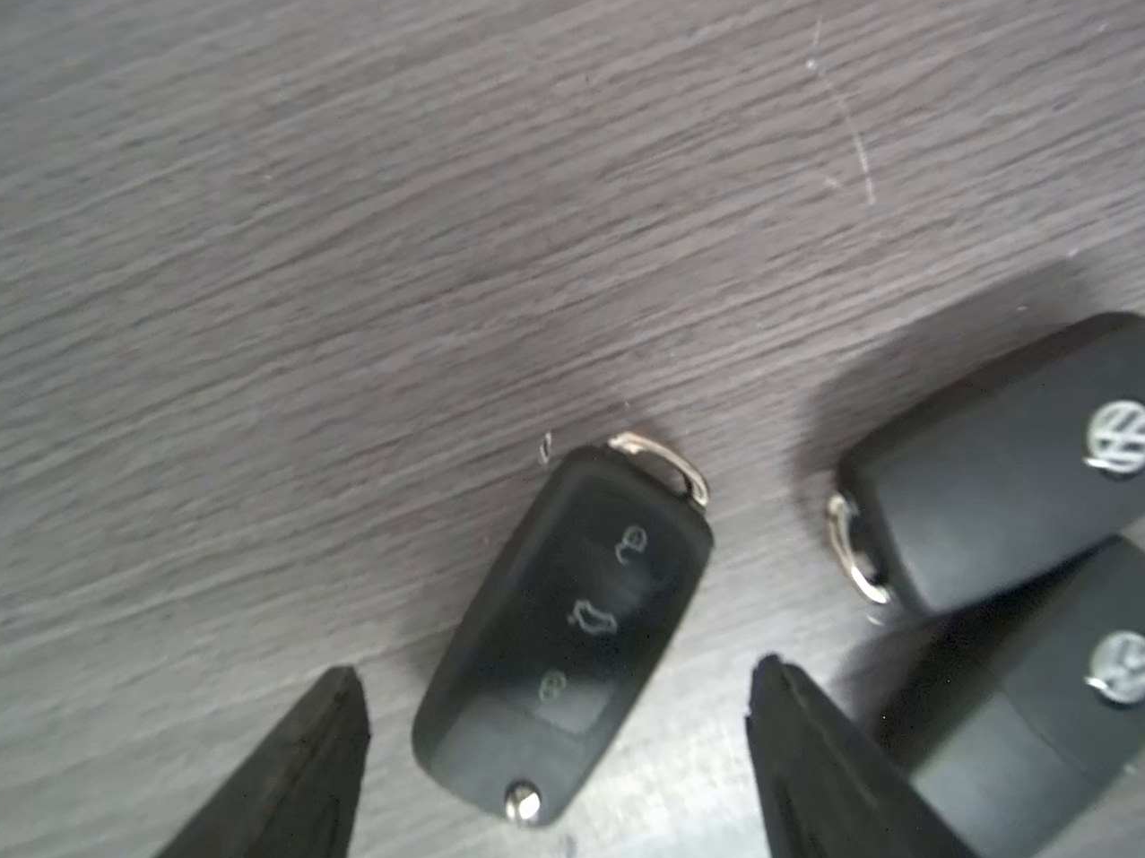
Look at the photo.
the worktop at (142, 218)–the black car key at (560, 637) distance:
10.5cm
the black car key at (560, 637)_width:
3.3cm
